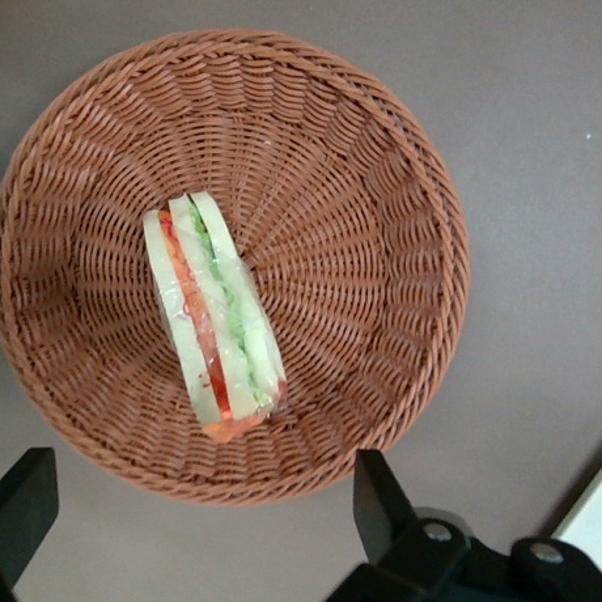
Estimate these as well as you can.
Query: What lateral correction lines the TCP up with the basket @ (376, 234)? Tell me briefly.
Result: Close to 9.9 cm right.
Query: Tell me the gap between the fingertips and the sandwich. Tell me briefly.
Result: 11.4 cm in a straight line.
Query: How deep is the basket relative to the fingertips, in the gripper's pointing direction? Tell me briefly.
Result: Looks like 18.6 cm.
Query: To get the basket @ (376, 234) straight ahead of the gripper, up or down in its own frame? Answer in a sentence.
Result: Shift up.
